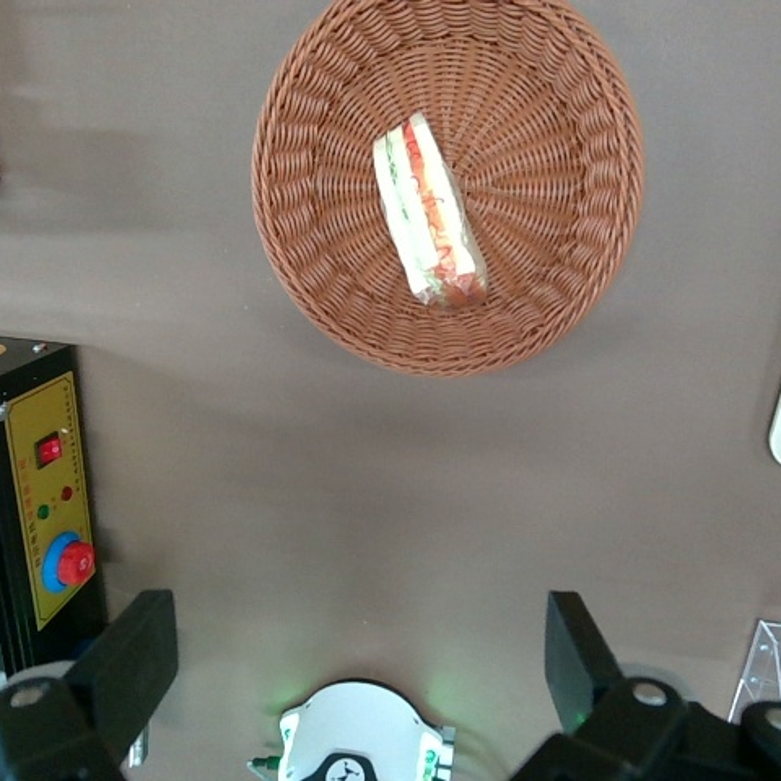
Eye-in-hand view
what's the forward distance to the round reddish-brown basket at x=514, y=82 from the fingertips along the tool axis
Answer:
Around 36.6 centimeters.
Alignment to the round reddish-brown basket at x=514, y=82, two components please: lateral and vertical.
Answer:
Right: 9.3 centimeters, then up: 24.0 centimeters.
